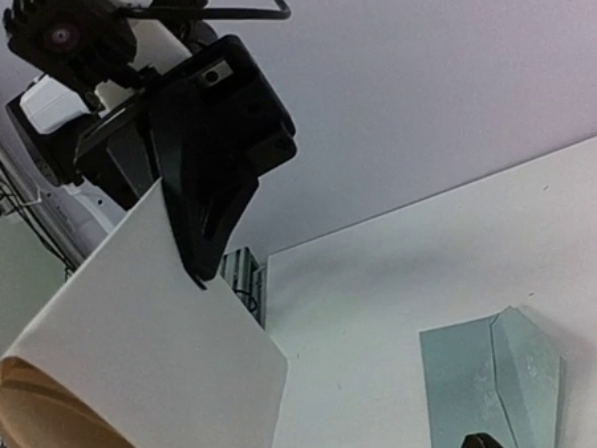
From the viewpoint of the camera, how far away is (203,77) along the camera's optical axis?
0.671 ft

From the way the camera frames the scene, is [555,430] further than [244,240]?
No

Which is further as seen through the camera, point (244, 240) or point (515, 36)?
point (244, 240)

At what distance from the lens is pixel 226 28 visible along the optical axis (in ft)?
2.074

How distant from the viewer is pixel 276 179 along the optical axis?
30.62 inches

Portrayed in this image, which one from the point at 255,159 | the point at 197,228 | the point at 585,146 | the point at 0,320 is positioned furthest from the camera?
the point at 0,320

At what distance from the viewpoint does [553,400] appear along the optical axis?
1.352ft

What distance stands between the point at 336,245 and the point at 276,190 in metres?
0.142

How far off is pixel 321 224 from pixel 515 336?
1.372ft

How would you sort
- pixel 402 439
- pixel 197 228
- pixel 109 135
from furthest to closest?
1. pixel 402 439
2. pixel 109 135
3. pixel 197 228

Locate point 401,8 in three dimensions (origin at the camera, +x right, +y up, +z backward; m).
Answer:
(0.152, 0.324, -0.621)

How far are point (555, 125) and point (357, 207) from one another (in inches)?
15.65

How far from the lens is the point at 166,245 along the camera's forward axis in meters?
0.156

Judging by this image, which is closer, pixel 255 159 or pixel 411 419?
pixel 255 159

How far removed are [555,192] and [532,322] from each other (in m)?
0.271

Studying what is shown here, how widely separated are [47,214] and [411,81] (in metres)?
0.693

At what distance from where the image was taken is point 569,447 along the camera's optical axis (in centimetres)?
36.7

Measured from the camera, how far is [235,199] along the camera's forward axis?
20.7cm

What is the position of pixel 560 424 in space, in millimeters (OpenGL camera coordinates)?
(273, -209, -391)

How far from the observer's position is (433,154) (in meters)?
0.755

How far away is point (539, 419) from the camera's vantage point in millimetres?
407

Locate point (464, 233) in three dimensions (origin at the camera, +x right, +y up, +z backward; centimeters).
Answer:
(26.2, -1.5, -68.6)

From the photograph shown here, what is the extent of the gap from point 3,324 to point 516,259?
1.689 meters
